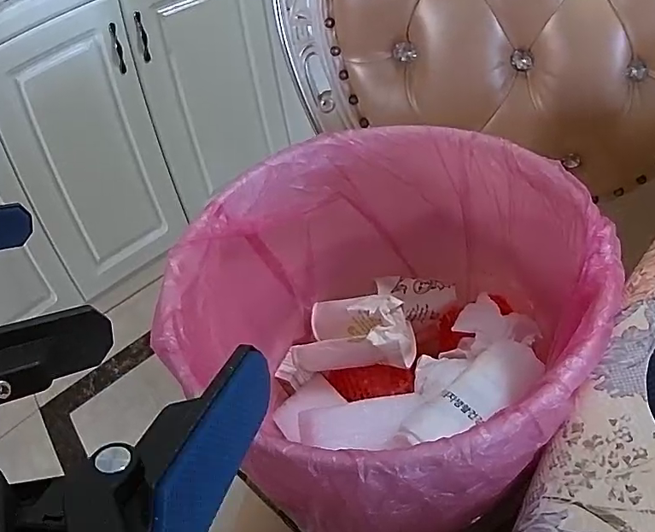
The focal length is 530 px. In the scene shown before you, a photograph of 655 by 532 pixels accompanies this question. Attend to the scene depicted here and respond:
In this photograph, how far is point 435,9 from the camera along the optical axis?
0.468 meters

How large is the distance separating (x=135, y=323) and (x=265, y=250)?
1.177m

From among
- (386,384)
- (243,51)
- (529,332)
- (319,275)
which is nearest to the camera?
(529,332)

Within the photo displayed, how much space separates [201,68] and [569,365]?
128.3cm

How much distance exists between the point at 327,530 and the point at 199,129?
4.206 feet

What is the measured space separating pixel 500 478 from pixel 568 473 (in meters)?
0.033

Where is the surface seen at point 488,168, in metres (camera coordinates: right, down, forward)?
(0.102, -0.062, 0.321)

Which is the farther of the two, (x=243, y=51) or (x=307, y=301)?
(x=243, y=51)

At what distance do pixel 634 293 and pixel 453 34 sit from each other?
331mm

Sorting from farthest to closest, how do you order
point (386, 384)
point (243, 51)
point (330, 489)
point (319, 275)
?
1. point (243, 51)
2. point (319, 275)
3. point (386, 384)
4. point (330, 489)

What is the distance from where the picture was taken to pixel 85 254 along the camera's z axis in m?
1.331

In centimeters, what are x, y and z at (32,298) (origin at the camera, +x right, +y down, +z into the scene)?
(-82.0, 10.6, 128.5)

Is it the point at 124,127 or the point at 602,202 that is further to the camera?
the point at 124,127

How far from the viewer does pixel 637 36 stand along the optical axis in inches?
15.97

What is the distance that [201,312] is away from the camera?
11.64 inches

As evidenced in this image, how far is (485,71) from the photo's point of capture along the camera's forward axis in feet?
1.575

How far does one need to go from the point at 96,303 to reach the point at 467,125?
4.109ft

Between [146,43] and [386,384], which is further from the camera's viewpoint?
[146,43]

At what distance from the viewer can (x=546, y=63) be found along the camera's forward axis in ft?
1.479

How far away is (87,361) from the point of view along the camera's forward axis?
5.54 inches

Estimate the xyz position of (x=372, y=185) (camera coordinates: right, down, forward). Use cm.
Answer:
(3.1, -5.6, 36.8)

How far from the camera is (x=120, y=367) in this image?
1308 millimetres

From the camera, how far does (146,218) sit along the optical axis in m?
1.400
